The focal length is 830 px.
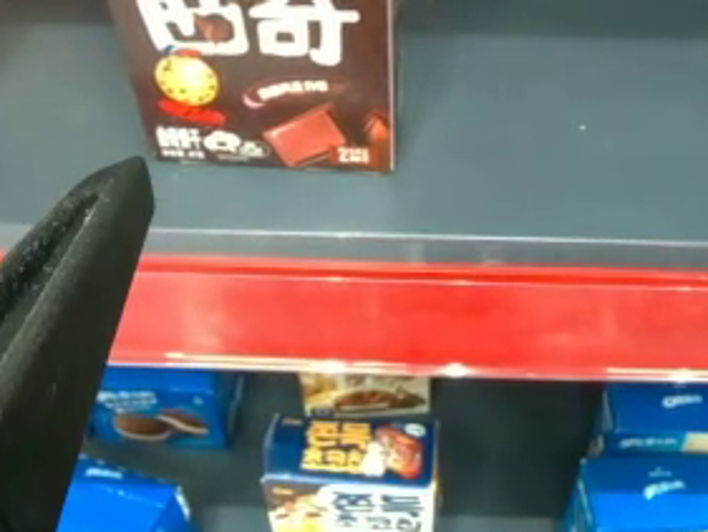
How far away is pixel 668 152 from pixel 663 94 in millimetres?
36

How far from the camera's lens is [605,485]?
0.537 metres

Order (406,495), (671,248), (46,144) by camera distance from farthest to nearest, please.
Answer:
1. (406,495)
2. (46,144)
3. (671,248)

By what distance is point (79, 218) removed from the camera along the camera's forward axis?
0.111m

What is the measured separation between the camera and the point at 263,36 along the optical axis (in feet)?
0.885

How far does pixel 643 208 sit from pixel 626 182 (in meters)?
0.014

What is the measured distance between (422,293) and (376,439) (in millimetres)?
269

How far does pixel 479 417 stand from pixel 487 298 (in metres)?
0.456

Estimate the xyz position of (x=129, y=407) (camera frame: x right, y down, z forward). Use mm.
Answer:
(-179, 114, 679)

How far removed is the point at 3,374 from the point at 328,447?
1.492 feet

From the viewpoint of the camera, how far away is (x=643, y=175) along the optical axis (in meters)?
0.300

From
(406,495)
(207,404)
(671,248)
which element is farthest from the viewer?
(207,404)

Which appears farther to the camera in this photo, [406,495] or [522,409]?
[522,409]

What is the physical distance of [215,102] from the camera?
0.961 ft

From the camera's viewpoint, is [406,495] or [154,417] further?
[154,417]

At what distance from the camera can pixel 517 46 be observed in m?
0.355

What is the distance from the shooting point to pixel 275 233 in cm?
29.0

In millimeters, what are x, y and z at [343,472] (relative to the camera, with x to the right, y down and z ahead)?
(-5, 129, 519)

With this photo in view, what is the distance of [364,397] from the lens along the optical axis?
0.553 metres

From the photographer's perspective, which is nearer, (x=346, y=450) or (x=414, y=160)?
(x=414, y=160)

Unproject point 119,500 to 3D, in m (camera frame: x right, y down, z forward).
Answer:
(-0.164, 0.166, 0.595)

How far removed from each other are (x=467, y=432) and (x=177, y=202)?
0.466 metres

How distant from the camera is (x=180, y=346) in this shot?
299 mm
